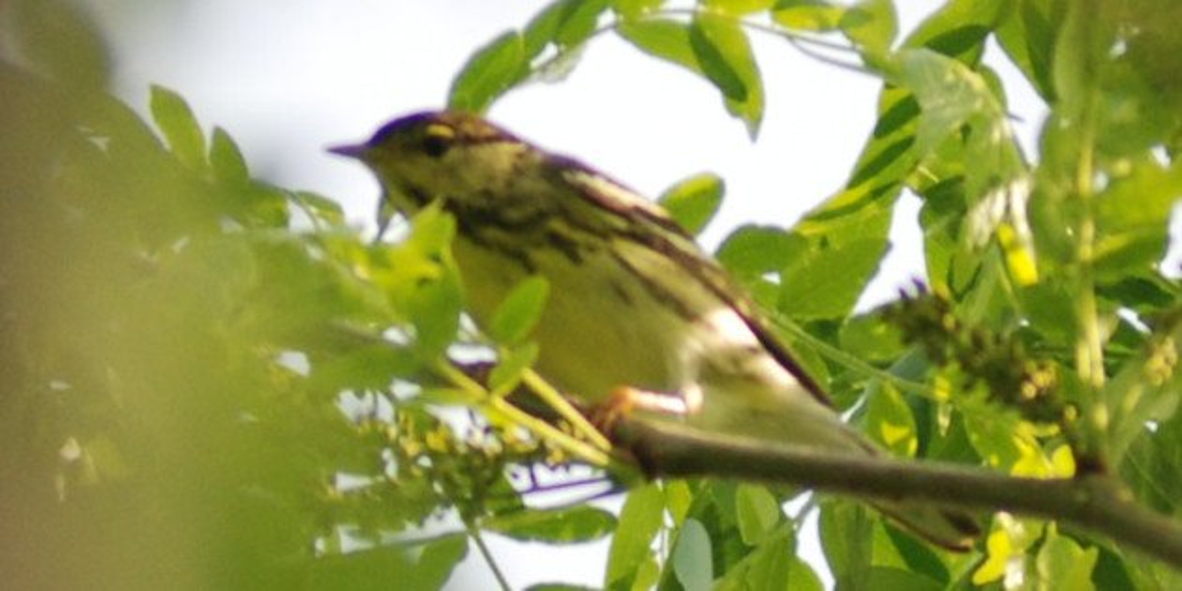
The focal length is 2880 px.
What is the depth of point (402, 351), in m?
0.36
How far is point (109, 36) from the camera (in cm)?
27.4
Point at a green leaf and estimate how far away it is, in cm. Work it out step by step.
Position in the image: (554, 524)
Endpoints: (481, 526), (614, 524)
Size in the image = sqrt((614 - 481)^2 + (526 - 524)^2) = 133 px
True size: about 2.1 cm
Distance = focal length * true size / size in the image = 2880 * 2.1 / 133 = 45.5 cm
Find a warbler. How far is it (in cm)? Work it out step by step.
Position in the image: (612, 291)
Endpoints: (381, 128), (967, 545)
Size in the image = sqrt((967 - 381)^2 + (545 - 128)^2) = 719 px
True size: about 12.9 cm
Distance = focal length * true size / size in the image = 2880 * 12.9 / 719 = 51.7 cm
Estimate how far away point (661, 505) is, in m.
0.49
